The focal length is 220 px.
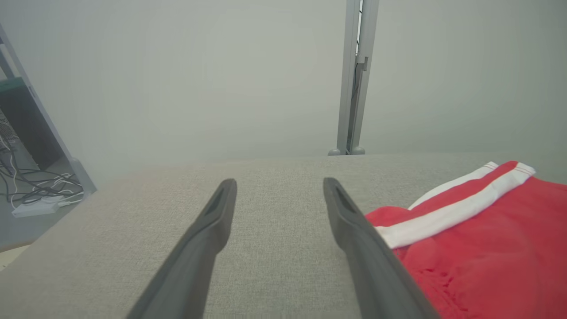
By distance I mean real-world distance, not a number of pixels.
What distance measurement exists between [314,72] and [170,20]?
0.400 meters

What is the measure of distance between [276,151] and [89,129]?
649 millimetres

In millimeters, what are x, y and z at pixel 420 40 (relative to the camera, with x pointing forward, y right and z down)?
(538, 352, -329)

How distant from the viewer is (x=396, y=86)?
1.961 ft

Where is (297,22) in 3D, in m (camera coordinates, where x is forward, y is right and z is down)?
(0.532, 0.035, -0.365)

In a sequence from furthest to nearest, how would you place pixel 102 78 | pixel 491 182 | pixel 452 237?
pixel 102 78 > pixel 491 182 > pixel 452 237

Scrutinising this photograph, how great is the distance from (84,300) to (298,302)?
19.6cm

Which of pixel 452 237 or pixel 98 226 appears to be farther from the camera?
pixel 98 226

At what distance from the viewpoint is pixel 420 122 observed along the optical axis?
643 mm

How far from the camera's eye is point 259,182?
32.8cm

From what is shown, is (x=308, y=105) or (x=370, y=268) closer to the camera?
(x=370, y=268)

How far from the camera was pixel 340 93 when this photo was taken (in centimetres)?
61.3

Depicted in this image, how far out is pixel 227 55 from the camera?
579 mm

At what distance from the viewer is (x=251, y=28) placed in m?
0.545

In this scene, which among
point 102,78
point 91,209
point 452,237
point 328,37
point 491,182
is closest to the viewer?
point 452,237

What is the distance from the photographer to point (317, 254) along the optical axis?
0.211m

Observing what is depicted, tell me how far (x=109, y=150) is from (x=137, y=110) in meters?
0.218

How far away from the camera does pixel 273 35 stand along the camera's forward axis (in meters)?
0.550

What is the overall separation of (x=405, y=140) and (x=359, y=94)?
21.4 cm

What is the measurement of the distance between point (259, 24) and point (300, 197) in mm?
484

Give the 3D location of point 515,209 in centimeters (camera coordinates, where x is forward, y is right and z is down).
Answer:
(21.4, 24.4, 4.3)

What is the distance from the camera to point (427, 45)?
54.2cm

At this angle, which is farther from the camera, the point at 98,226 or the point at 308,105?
the point at 308,105
